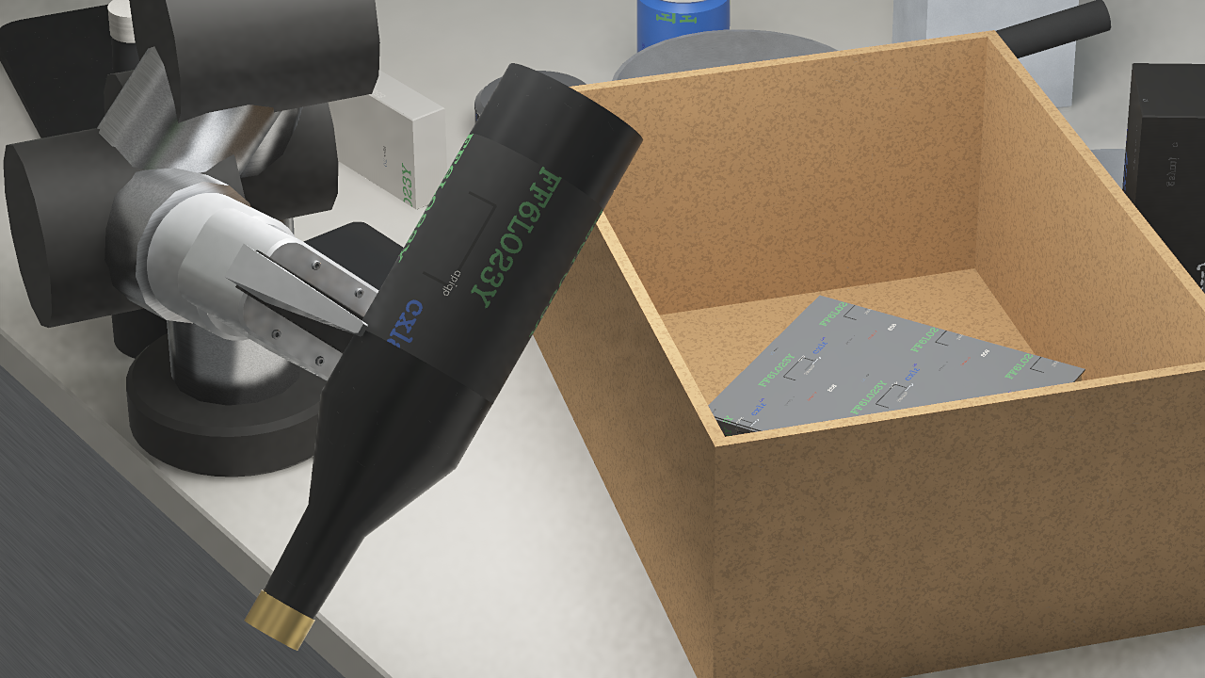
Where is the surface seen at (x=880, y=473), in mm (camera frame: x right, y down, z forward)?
(145, 70, 1859)

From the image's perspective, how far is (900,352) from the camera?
2033mm

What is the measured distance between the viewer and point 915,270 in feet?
7.496

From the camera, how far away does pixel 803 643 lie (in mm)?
1905

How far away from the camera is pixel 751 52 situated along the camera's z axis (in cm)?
238.8

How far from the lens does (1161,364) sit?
2004mm

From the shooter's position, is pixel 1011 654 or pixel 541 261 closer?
pixel 541 261

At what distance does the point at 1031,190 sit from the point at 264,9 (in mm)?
537

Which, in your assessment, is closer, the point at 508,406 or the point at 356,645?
the point at 356,645

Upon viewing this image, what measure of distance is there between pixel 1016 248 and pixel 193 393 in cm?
51.7

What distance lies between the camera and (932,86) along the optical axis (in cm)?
221.6

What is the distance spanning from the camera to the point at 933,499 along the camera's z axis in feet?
6.160

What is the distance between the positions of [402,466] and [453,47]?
0.899m

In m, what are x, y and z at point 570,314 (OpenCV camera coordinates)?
(-0.019, -0.014, 2.121)

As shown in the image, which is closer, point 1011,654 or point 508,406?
point 1011,654

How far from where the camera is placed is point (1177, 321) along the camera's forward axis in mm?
1971

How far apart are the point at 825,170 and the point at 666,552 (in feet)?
1.178
